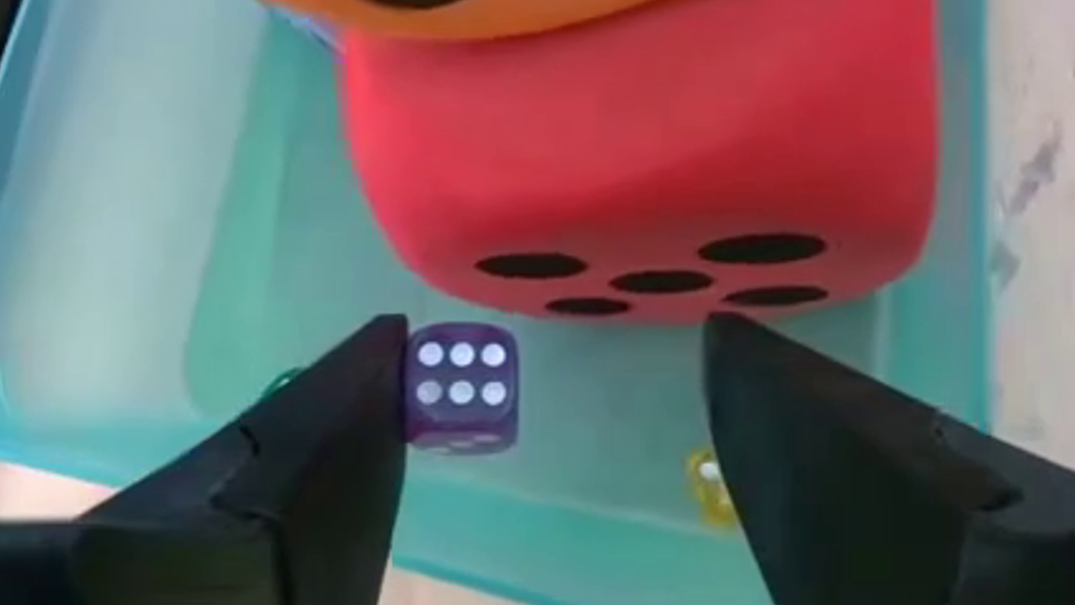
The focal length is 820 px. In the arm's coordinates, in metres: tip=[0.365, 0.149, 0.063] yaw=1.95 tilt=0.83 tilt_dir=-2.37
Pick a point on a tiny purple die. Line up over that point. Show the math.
Tiny purple die: at (461, 386)
Going straight down, the gripper lands at: (657, 410)
Error right in the picture: about -0.008 m
Error up in the picture: about -0.007 m (as if seen from straight overhead; perspective puts the point's pixel above the landing spot)
Picture right, in the arm's axes = (cos(yaw), sin(yaw)) = (cos(1.95), sin(1.95)) = (-0.370, 0.929)
Picture up, in the arm's axes = (-sin(yaw), cos(yaw)) = (-0.929, -0.370)
Move = error right * picture right + error up * picture up = -0.008 * (-0.370, 0.929) + (-0.007) * (-0.929, -0.370) = (0.009, -0.005) m
Goal = tip + move = (0.365, 0.149) + (0.009, -0.005) = (0.374, 0.144) m
Length of the move = sqrt(0.009^2 + (-0.005)^2) = 0.010 m
Lined up before moving (within 0.02 m)? 0.010 < 0.02, so yes
